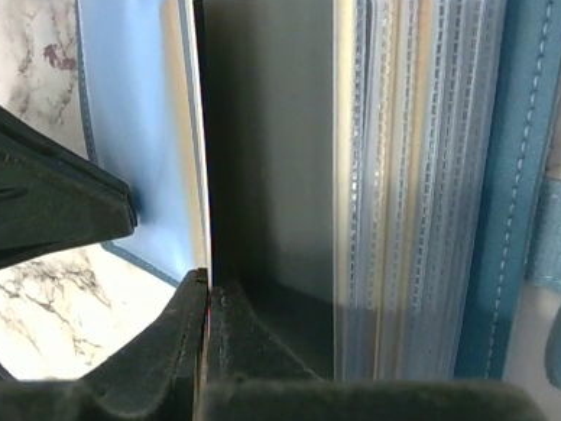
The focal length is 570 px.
Input: the depth at the dark card near [271, 148]? Round it.
Output: 12 centimetres.
Input: the depth at pixel [252, 155]? Round it.
Output: 13 centimetres.
Input: the depth at pixel [398, 84]? Round it.
Output: 10 centimetres.
